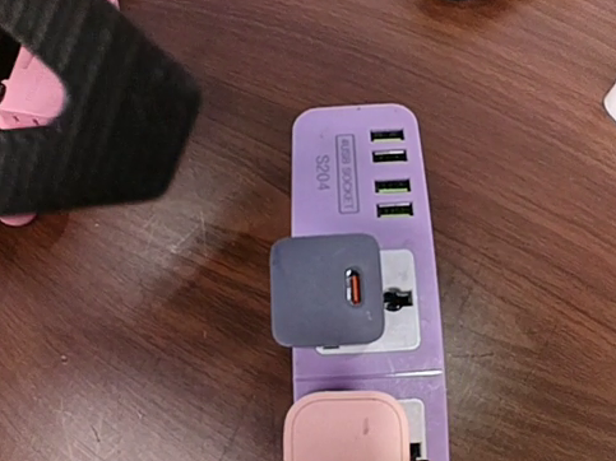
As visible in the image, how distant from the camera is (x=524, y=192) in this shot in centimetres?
17.6

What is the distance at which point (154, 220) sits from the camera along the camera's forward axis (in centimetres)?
19.4

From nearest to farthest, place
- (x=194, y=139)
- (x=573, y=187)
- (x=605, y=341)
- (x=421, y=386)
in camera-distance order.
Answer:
(x=421, y=386)
(x=605, y=341)
(x=573, y=187)
(x=194, y=139)

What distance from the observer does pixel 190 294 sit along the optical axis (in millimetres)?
179

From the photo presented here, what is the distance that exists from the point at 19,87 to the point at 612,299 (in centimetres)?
29.6

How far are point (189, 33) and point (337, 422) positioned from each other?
0.234 m

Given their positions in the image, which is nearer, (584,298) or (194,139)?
(584,298)

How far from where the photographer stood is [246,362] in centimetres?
16.5

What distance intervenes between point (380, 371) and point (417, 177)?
0.069 m

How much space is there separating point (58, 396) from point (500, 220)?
21.6cm

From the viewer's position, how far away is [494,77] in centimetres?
20.1

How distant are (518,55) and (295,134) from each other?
13.9 centimetres

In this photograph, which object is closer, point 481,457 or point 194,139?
point 481,457

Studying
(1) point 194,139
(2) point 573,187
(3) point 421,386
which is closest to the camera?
(3) point 421,386

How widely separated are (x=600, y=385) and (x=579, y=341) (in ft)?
0.070

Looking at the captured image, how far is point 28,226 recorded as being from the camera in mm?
204

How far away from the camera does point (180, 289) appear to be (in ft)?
0.591

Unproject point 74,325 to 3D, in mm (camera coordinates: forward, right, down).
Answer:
(181, -110, 43)

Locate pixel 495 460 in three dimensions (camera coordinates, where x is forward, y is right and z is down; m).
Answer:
(0.139, 0.071, 0.088)

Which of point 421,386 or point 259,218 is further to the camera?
point 259,218

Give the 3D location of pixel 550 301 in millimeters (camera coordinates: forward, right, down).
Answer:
(158, 100, 29)

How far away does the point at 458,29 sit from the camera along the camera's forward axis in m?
0.215

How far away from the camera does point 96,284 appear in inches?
7.33
